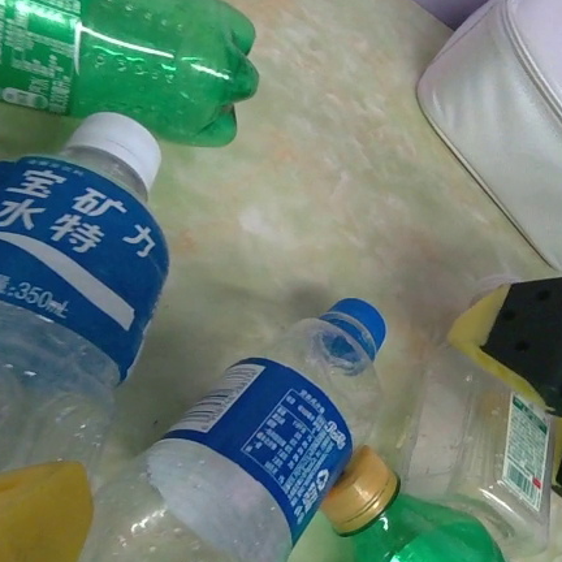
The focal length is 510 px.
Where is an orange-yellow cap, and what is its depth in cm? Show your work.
Location: (364, 489)
Opposite edges: (329, 521), (385, 465)
Apparent size = sqrt((385 - 329)^2 + (521 - 465)^2) = 79 px
Actual size: about 2.9 cm
Depth = focal length * actual size / apparent size = 510 * 2.9 / 79 = 18.7 cm
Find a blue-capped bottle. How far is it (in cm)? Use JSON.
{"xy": [197, 528], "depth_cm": 13.1}
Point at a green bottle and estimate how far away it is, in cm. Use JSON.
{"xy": [152, 53], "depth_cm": 18.9}
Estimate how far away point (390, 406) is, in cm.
27.1
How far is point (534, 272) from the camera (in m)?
0.435
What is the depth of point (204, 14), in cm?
20.1
